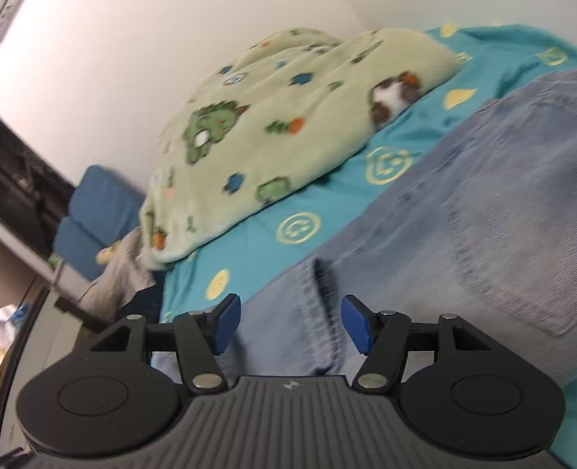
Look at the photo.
what's the real distance the jeans at pixel (462, 212) to the spot at pixel (100, 212)
Measure in cm. A rough figure will do.
Answer:
142 cm
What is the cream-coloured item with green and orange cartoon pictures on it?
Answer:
a pillow
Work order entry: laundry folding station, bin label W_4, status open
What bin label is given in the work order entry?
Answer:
W_4
How far into the scene is the spot at pixel (100, 212), counting from the camera? Measure in cm. A rough figure will do.
Answer:
114 cm
Compute the depth of the jeans at pixel (462, 212) in camera coordinates. Measure in cm. A rough figure will do.
Answer:
17 cm
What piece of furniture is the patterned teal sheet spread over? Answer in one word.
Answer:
bed
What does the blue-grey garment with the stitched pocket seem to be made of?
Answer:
denim
distance camera the spot at pixel (193, 268)
Measure in cm. A rough figure will do.
Answer:
62 cm
